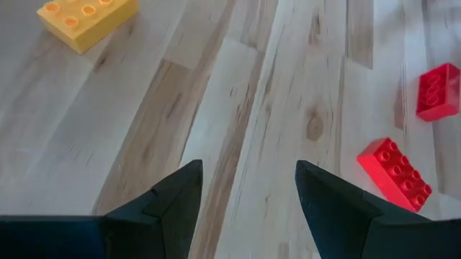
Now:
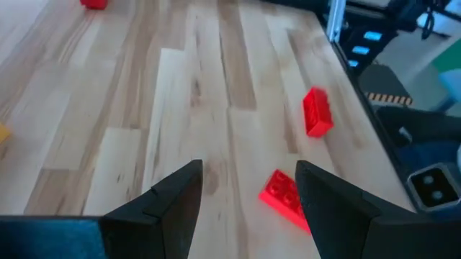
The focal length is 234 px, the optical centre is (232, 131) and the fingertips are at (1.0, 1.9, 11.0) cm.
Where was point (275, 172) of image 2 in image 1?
[386, 140]
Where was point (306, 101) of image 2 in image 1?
[426, 77]
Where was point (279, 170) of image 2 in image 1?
[390, 140]
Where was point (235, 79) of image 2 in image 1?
[357, 27]
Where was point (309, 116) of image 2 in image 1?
[426, 96]
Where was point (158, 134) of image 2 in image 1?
[272, 61]
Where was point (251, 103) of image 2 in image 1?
[368, 59]
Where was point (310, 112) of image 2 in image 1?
[430, 91]
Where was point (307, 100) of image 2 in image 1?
[428, 77]
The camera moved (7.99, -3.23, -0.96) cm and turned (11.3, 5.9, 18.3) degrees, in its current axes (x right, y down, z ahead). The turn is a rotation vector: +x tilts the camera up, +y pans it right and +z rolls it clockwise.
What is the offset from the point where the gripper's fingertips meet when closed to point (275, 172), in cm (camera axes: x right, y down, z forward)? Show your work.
Same point in image 1: (386, 140)
Lens distortion: small
With the camera's turn undone = (386, 140) rotated by (-11.3, -5.9, -18.3) degrees = (357, 141)
Shift in x = 357 - 275 = 82 px
Pixels from centre = 357 - 232 = 125 px
Depth = (focal length * move right - pixels from centre * move ahead) / shift = (234 * 7.99 - 125 * (-0.96)) / 82 = (1869.66 - (-120)) / 82 = 1989.66 / 82 = 24.3 cm
Right of the camera = (x - centre x) * depth / focal length = (275 - 232) * 24.3 / 234 = 4.5 cm
Down from the camera = (y - centre y) * depth / focal length = (172 - 131) * 24.3 / 234 = 4.3 cm
Offset = (right, down, depth) - fingertips = (4.5, 4.3, 24.3) - (1.0, 1.9, 11.0) = (3.5, 2.4, 13.3) cm
Between the fingers? no
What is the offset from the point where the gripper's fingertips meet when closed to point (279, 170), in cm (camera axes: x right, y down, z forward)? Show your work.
Same point in image 1: (390, 140)
Lens distortion: small
With the camera's turn undone = (390, 140) rotated by (-11.3, -5.9, -18.3) degrees = (360, 140)
Shift in x = 360 - 279 = 81 px
Pixels from centre = 360 - 232 = 128 px
Depth = (focal length * move right - pixels from centre * move ahead) / shift = (234 * 7.99 - 128 * (-0.96)) / 81 = (1869.66 - (-122.88)) / 81 = 1992.54 / 81 = 24.6 cm
Right of the camera = (x - centre x) * depth / focal length = (279 - 232) * 24.6 / 234 = 4.9 cm
Down from the camera = (y - centre y) * depth / focal length = (170 - 131) * 24.6 / 234 = 4.1 cm
Offset = (right, down, depth) - fingertips = (4.9, 4.1, 24.6) - (1.0, 1.9, 11.0) = (3.9, 2.2, 13.6) cm
Between the fingers? no
